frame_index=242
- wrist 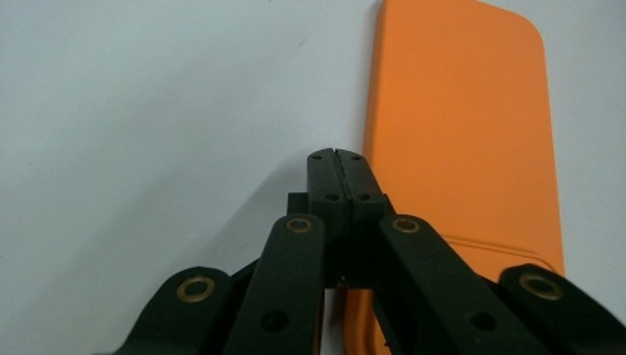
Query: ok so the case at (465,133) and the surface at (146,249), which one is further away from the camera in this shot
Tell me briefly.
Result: Farther: the case at (465,133)
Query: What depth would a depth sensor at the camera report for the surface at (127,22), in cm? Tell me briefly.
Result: The camera is 11.7 cm from the surface at (127,22).
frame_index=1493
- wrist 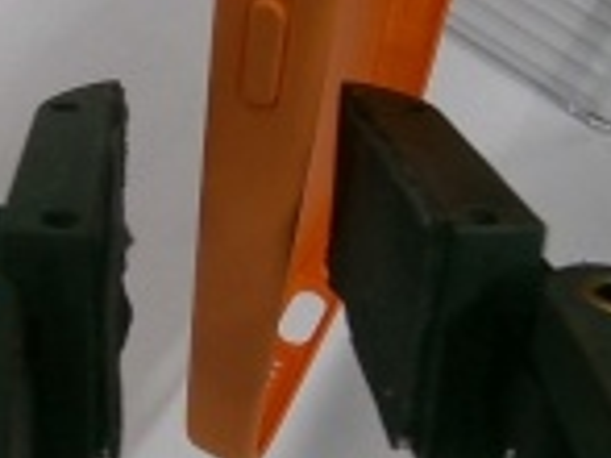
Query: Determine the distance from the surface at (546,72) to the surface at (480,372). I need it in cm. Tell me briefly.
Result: Roughly 21.3 cm.
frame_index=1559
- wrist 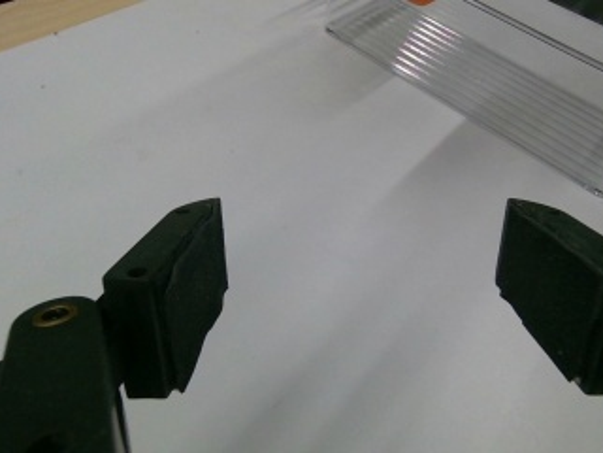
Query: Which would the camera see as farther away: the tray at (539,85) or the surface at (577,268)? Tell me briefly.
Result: The tray at (539,85) is farther.
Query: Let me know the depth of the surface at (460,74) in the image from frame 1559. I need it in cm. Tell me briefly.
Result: The camera is 31.6 cm from the surface at (460,74) in the image from frame 1559.
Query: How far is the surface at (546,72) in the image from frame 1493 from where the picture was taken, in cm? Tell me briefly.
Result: Roughly 28.0 cm.
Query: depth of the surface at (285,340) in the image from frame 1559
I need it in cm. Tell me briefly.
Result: Close to 19.2 cm.
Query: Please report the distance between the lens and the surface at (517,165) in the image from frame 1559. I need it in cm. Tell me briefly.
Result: It's about 26.6 cm away.
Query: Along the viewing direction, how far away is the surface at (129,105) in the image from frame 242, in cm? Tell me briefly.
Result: Roughly 10.9 cm.
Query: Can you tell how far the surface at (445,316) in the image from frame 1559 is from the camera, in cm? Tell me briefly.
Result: Close to 20.2 cm.
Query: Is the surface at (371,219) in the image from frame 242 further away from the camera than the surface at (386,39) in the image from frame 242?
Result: no
